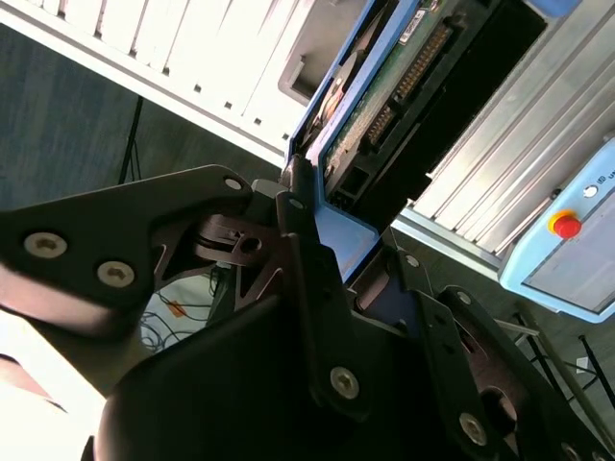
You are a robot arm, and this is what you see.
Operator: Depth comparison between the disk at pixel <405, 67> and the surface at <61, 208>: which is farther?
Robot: the disk at pixel <405, 67>
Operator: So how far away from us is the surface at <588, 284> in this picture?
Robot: 561mm
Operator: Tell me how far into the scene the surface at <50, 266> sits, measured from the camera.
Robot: 64mm
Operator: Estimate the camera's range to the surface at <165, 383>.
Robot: 58mm
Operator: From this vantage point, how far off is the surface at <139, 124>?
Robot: 1300mm
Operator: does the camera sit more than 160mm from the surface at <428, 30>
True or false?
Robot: false
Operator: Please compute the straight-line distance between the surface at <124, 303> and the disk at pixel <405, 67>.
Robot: 100mm
